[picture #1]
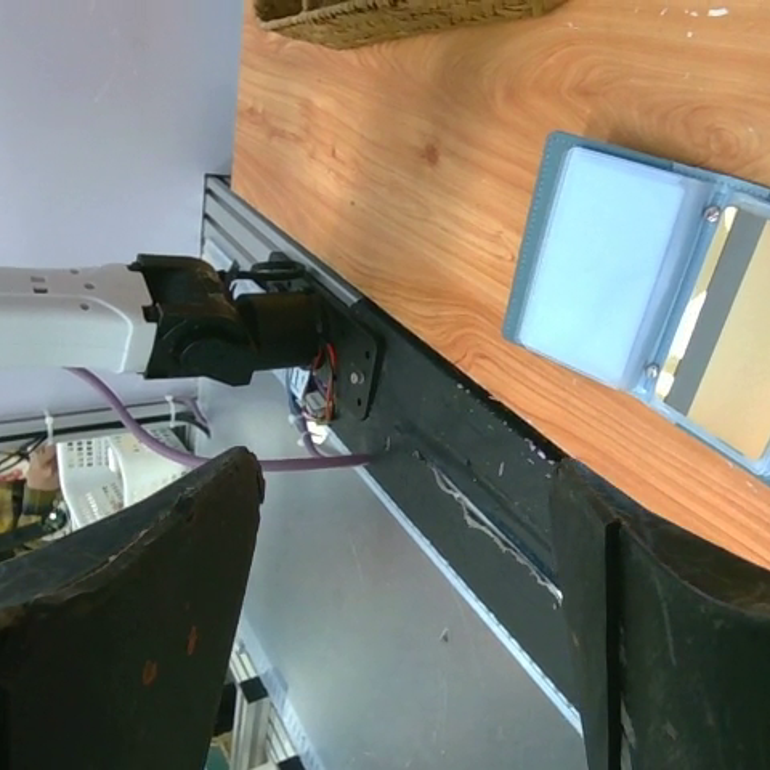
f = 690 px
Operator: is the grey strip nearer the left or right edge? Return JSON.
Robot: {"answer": "right"}
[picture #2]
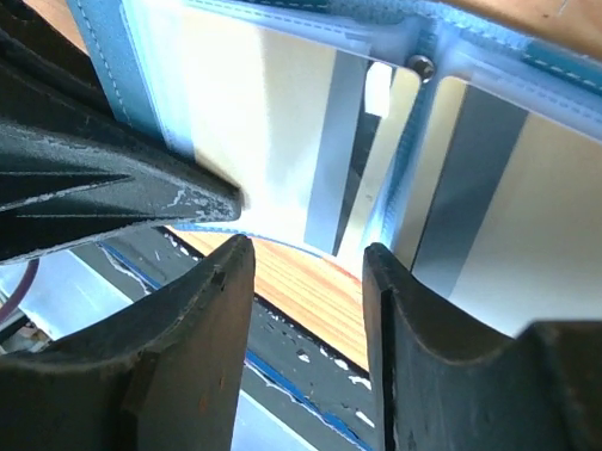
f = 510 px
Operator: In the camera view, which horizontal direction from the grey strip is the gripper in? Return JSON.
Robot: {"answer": "left"}
